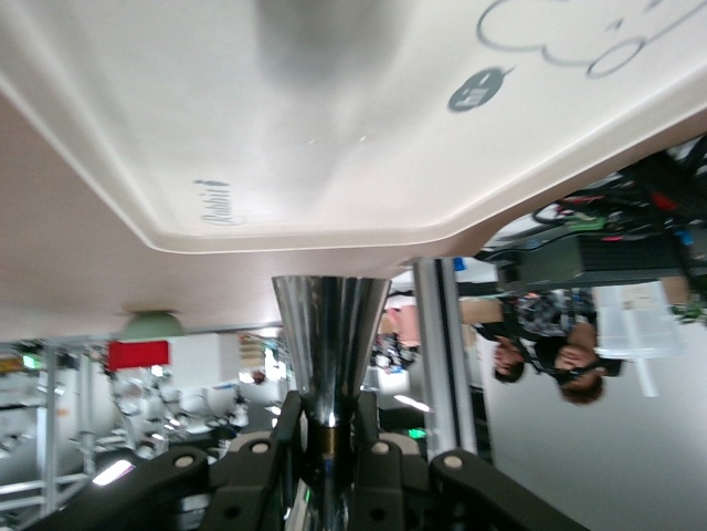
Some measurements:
I want to know how far the steel jigger at 328,344 is from the camera. I need it in cm. Format: JSON
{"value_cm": 12.3}
Under 120 centimetres from the camera, the spot at pixel 256,279? Format: JSON
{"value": true}
how much deeper in the frame is the spot at pixel 649,289 than the spot at pixel 95,129
I need it in cm. Format: JSON
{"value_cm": 49.6}
Check if the spot at pixel 380,471 is closer to camera than the spot at pixel 130,164. Format: JSON
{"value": true}
Quick one: depth of the spot at pixel 461,488, in cm? Format: JSON
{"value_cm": 10.1}
Estimate how far from the lens the spot at pixel 363,84 is. I need it in cm. Format: JSON
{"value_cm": 14.3}
For the log: distance between the steel jigger at 328,344 and the spot at pixel 130,164, in cm? Format: JSON
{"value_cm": 12.8}
Estimate the distance that separates the spot at pixel 380,471 and the spot at pixel 256,279. I need it in cm. Format: JSON
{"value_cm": 48.9}
